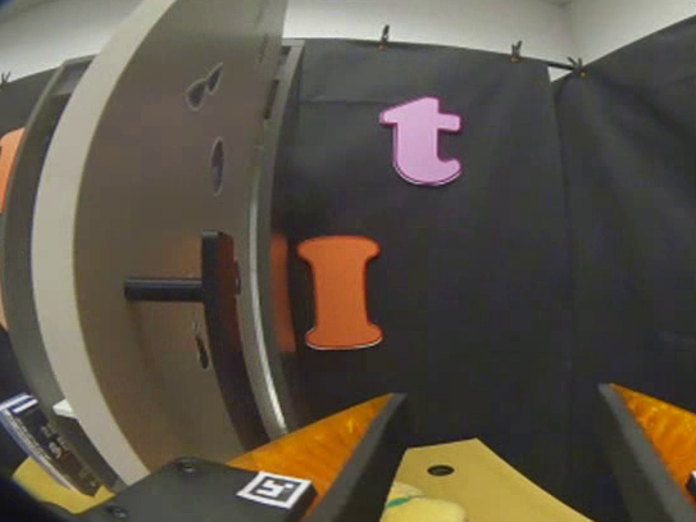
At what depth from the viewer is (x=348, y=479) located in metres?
0.091

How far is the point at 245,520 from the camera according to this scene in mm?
68

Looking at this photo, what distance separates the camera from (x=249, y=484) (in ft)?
0.270

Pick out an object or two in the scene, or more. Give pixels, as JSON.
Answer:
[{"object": "cabinet door", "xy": [144, 200]}]

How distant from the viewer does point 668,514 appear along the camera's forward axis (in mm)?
51

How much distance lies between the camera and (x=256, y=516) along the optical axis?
2.75 inches
